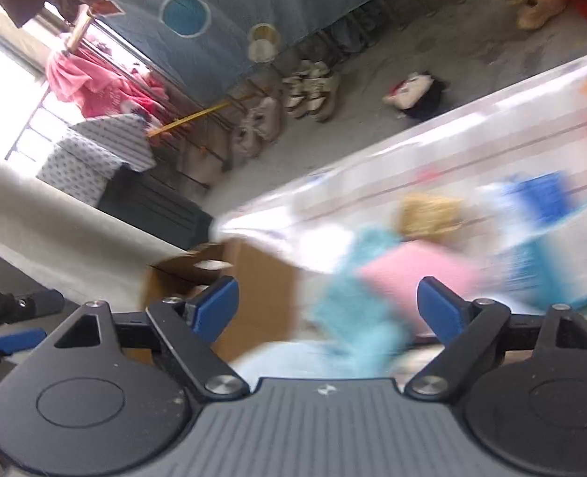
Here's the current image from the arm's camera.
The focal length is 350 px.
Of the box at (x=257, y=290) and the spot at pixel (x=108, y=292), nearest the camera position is the box at (x=257, y=290).
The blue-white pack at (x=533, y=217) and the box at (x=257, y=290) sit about 36.5 cm from each other.
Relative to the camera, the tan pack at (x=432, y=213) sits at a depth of 36.2 cm.
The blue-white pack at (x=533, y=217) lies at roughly 27.4 cm from the camera.
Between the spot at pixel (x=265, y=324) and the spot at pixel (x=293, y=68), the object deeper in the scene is the spot at pixel (x=293, y=68).
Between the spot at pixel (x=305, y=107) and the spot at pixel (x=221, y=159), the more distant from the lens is the spot at pixel (x=221, y=159).
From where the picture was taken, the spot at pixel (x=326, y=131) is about 127.0 cm away.
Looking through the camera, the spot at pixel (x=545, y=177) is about 27.4 cm away.
